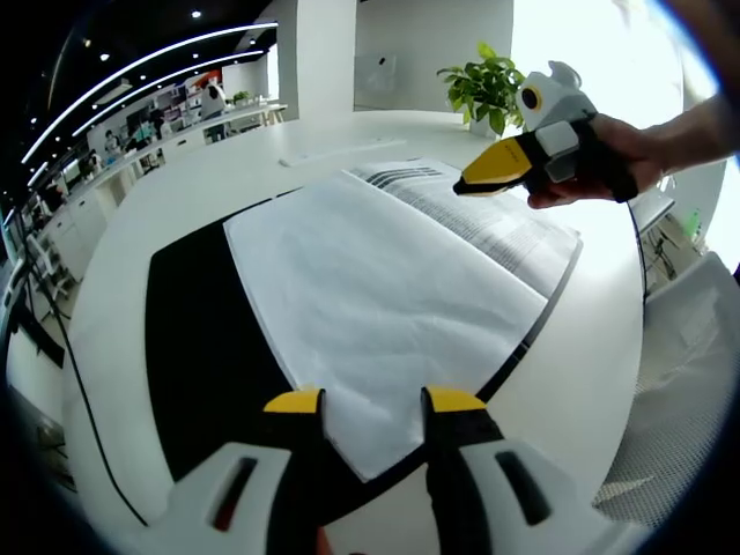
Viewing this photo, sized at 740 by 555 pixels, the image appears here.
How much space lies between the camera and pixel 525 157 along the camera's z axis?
0.125 m

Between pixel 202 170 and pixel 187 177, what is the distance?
0.134ft

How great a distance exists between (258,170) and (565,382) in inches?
20.21

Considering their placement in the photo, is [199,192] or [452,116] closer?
[199,192]

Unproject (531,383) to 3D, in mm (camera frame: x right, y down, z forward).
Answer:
(107, 72, 128)

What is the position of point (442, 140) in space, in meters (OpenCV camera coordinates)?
(0.183, -0.363, 0.557)

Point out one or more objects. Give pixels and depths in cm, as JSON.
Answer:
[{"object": "blank page", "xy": [370, 289], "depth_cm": 17.9}]

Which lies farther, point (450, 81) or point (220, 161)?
point (450, 81)

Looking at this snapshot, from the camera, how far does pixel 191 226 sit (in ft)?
0.835

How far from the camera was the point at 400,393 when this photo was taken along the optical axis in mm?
126

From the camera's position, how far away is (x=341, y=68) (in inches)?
80.07

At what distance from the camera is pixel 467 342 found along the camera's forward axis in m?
0.147

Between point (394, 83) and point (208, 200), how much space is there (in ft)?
10.587

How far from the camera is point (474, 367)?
135mm

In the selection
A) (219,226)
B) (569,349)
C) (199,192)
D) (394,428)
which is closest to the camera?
(394,428)

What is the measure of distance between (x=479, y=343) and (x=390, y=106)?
136.59 inches

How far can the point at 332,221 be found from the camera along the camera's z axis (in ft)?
0.797

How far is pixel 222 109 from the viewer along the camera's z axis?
2.808 m
